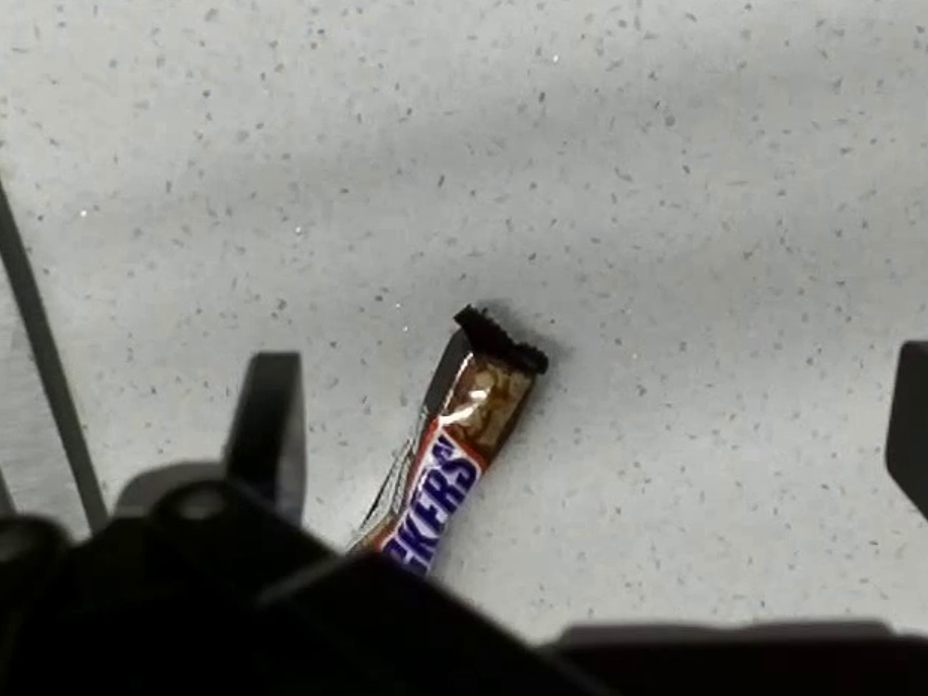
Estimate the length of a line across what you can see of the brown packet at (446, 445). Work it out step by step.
True size: about 2.6 cm
Edges: (415, 431), (490, 465)
Apparent size = sqrt((490 - 415)^2 + (465 - 431)^2) = 82 px
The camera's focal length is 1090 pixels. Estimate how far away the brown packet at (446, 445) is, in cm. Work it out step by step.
Distance from the camera = focal length * true size / apparent size = 1090 * 2.6 / 82 = 34.6 cm
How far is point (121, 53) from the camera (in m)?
0.32
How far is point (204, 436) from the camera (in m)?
0.36
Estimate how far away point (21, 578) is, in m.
0.10
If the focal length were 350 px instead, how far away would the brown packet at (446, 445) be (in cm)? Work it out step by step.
Distance from the camera = focal length * true size / apparent size = 350 * 2.6 / 82 = 11.1 cm
